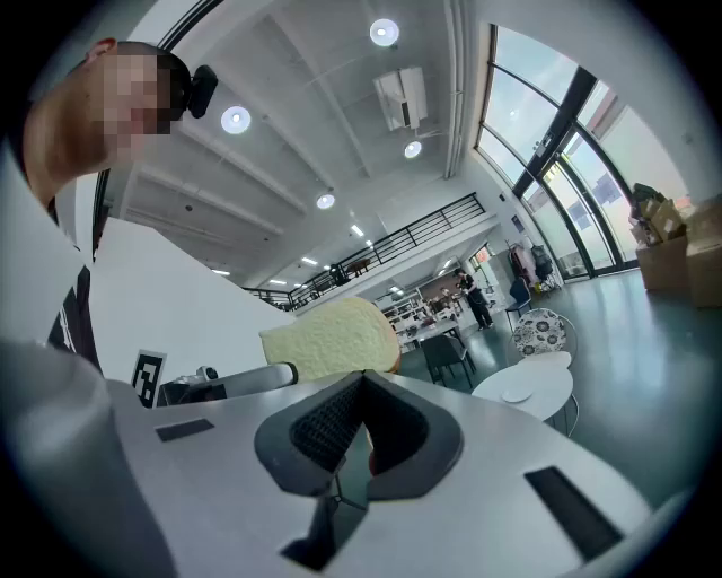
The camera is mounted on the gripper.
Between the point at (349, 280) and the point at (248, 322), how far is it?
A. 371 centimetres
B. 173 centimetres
A
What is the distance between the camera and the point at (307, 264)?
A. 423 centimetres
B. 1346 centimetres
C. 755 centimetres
C
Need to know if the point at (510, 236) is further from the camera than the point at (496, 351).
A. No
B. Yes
B
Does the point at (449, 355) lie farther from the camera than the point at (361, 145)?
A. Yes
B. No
B
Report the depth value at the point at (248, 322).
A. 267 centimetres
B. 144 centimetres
A
